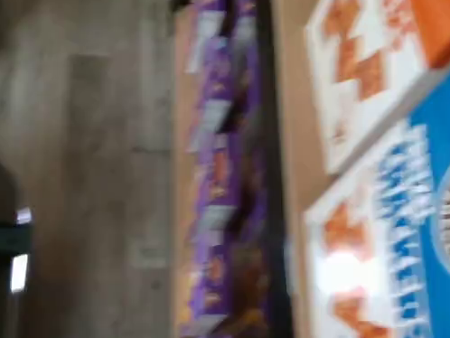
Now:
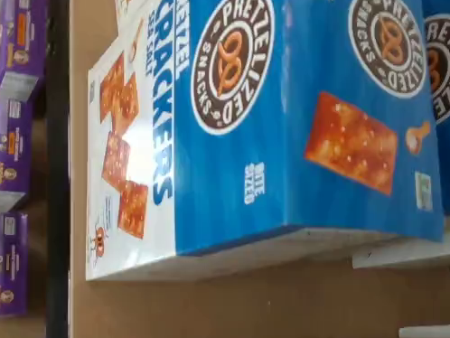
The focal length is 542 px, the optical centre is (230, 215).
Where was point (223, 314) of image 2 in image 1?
out of view
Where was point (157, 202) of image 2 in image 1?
out of view
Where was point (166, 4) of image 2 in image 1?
[397, 155]
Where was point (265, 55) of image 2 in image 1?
out of view
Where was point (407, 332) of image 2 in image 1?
out of view
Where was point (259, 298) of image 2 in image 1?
out of view
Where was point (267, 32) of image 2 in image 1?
out of view
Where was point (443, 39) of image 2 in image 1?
out of view
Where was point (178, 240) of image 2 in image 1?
out of view
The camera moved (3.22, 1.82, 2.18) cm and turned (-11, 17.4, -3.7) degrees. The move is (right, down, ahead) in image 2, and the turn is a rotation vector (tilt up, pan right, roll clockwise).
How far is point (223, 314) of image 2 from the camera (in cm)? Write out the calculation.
In image 1: out of view, so can't triangulate
Depth ≈ 38.9 cm
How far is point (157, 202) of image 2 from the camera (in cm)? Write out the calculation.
In image 1: out of view, so can't triangulate
Depth ≈ 25.1 cm
